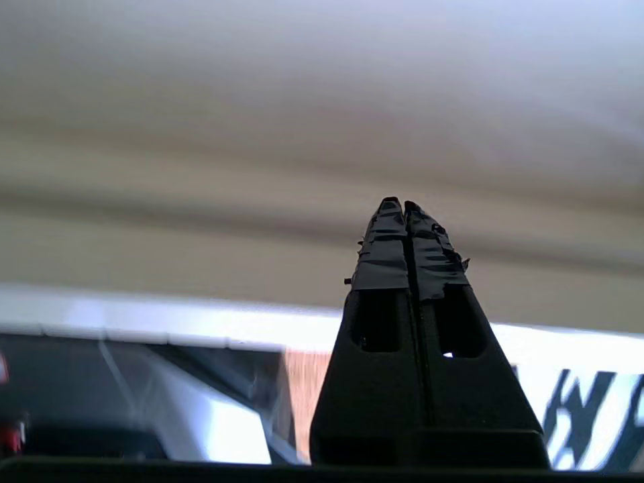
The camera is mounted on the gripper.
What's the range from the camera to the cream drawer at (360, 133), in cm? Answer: 22.4
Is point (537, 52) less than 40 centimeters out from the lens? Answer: yes
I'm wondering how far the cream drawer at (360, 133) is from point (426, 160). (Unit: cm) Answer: 3.9
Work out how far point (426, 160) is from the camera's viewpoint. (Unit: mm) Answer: 229
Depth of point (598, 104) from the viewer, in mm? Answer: 213
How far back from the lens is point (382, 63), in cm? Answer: 20.9
